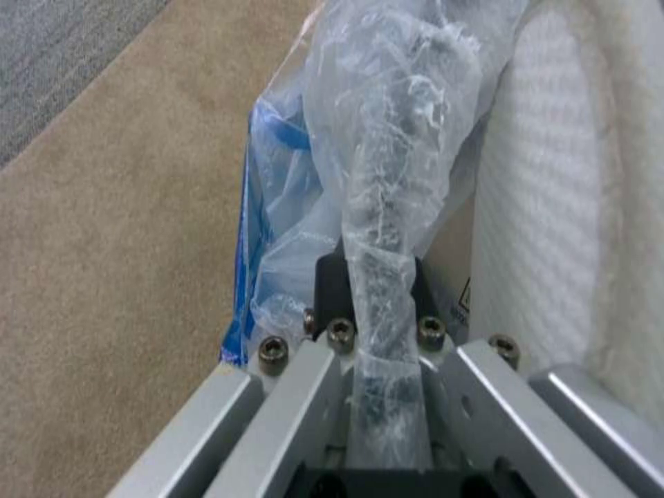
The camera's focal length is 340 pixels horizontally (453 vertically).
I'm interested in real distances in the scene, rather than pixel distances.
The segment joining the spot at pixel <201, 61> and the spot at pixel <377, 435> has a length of 60.2 centimeters.
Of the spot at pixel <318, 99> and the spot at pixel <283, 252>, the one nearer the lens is the spot at pixel <318, 99>.
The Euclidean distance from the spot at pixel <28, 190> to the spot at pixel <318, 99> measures 46.5 centimeters.
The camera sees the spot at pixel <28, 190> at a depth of 41.8 centimeters.
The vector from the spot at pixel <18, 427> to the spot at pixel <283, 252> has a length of 33.0 centimeters.
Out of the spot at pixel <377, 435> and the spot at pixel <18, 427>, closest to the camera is the spot at pixel <377, 435>.
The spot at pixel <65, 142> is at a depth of 45.4 centimeters.
